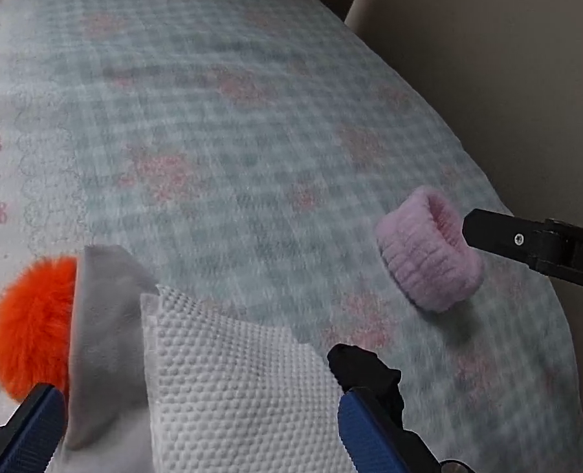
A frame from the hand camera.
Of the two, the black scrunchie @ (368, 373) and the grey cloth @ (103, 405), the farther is the black scrunchie.
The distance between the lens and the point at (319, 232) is 0.267 meters.
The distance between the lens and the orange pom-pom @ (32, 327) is 0.127 meters.
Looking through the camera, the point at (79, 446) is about 0.134 meters away.
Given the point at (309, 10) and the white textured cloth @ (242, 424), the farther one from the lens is the point at (309, 10).
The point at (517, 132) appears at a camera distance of 0.479 meters.
